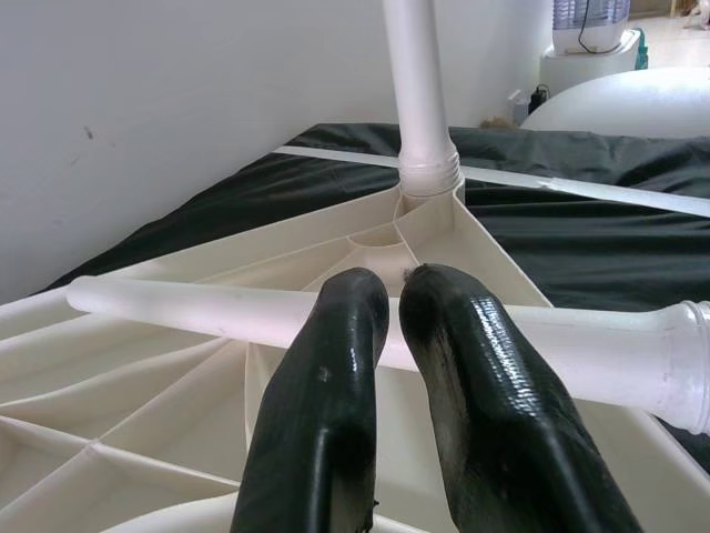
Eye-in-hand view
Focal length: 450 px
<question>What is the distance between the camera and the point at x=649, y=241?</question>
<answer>342 millimetres</answer>
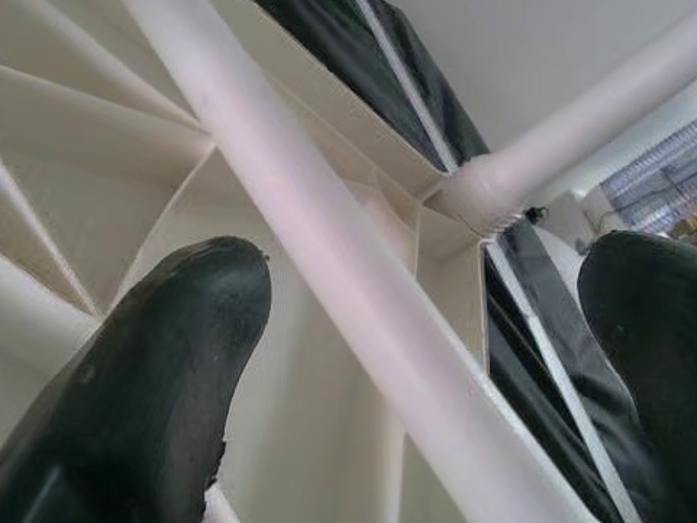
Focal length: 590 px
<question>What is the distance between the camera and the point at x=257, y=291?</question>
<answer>98 millimetres</answer>
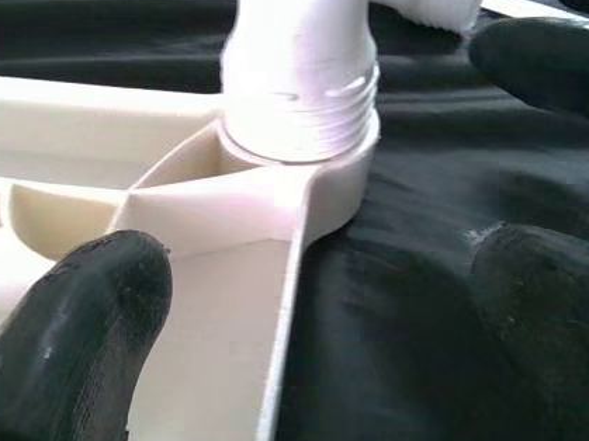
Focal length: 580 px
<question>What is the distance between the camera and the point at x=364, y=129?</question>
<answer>193 millimetres</answer>
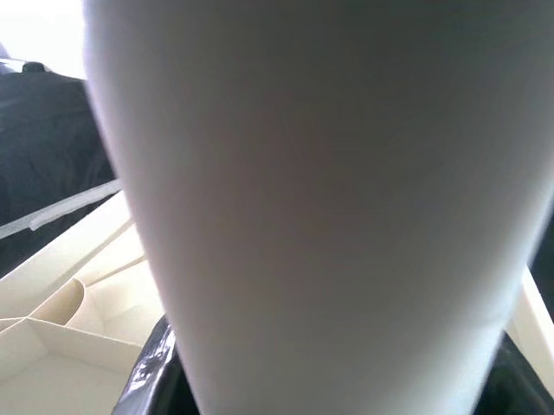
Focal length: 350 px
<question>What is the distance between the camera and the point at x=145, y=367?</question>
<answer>62 millimetres</answer>
